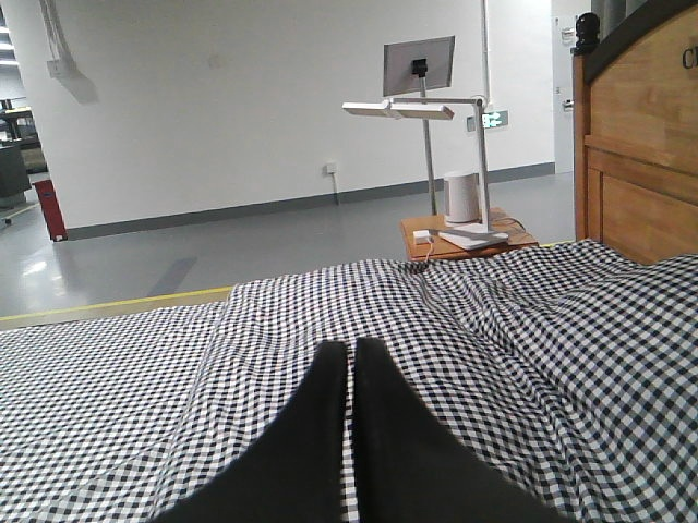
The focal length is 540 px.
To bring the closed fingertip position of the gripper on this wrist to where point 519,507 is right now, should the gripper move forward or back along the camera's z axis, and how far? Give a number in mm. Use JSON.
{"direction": "back", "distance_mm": 59}

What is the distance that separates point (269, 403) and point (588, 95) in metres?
1.071

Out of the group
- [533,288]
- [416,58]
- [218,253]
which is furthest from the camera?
[218,253]

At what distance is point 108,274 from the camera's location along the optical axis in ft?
11.972

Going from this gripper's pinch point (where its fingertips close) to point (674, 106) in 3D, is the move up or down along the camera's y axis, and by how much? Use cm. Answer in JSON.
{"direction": "up", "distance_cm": 28.5}

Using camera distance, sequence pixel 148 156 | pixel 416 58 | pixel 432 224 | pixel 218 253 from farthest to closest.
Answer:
1. pixel 148 156
2. pixel 218 253
3. pixel 416 58
4. pixel 432 224

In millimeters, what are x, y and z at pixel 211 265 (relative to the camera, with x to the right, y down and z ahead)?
(-907, 144, 3512)

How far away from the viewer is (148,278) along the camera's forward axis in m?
3.424

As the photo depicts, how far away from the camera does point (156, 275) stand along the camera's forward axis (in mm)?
3475

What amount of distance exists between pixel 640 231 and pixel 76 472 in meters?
1.216

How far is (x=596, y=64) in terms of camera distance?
1.262 meters

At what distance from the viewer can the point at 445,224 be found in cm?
191.0

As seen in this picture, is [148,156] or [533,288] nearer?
[533,288]

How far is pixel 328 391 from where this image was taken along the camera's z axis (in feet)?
0.301

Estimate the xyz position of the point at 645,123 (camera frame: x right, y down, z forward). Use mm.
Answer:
(605, -246, 1122)

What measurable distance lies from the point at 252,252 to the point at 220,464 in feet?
9.705

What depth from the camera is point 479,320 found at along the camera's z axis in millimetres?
1106

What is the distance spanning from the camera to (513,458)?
697 millimetres

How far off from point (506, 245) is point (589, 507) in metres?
1.085

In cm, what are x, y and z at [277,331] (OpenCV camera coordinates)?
(-15.7, 19.2, 116.4)

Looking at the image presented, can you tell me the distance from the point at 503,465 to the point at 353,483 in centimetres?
18.7

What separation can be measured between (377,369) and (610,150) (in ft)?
4.449

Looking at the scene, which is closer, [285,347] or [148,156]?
[285,347]

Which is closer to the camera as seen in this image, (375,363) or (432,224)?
(375,363)

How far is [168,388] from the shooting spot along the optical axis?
1.092 m

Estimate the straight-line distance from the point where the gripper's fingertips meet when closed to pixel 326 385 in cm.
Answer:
2.7

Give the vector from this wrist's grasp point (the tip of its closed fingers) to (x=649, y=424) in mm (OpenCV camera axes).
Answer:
(371, 196, 558)
